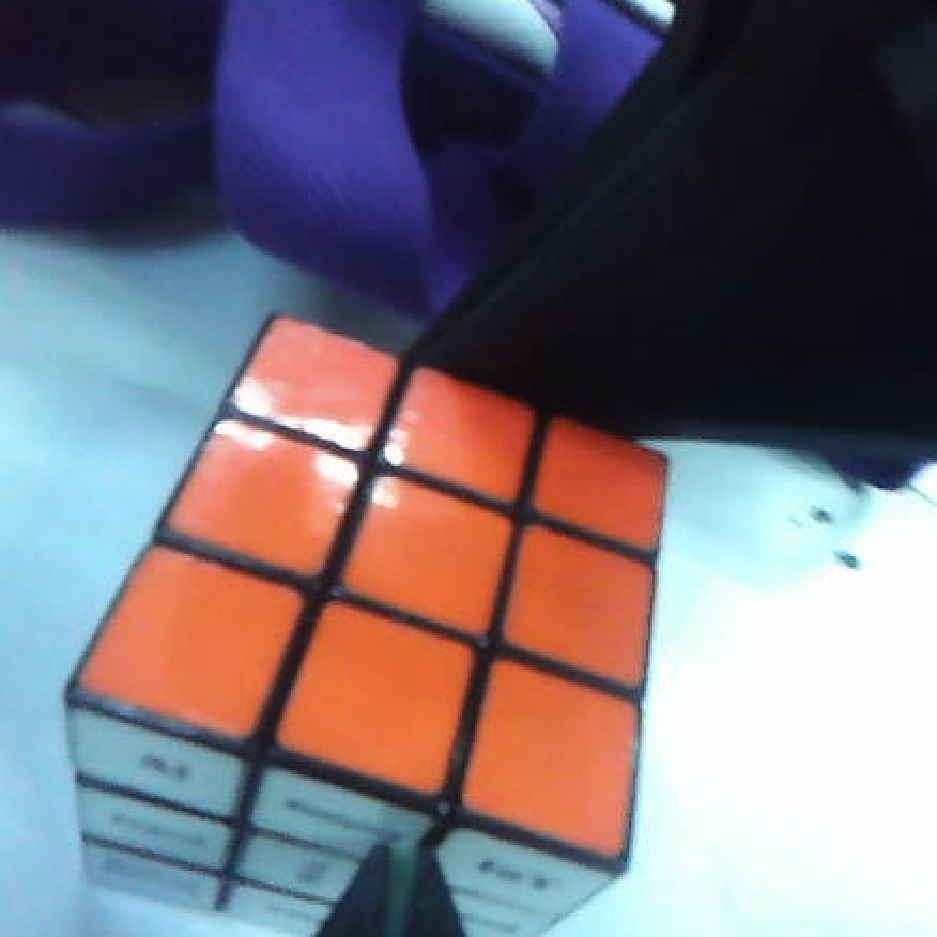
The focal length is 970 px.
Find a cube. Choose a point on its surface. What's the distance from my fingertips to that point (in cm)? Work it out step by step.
Where the fingertips would meet: pixel (402, 860), depth ≈ 9.5 cm
Cube: pixel (373, 638), depth ≈ 9.8 cm
Forward = object depth - fingertip depth = 9.8 - 9.5 = 0.3 cm
Right of the fingertips ≈ -0.3 cm
Down from the fingertips ≈ -2.1 cm
Straight-line distance = √(forward² + right² + down²) = √(0.3² + (-0.3)² + (-2.1)²) = 2.1 cm
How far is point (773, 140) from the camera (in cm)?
9.3
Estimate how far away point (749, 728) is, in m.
0.176
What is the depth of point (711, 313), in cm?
10.9
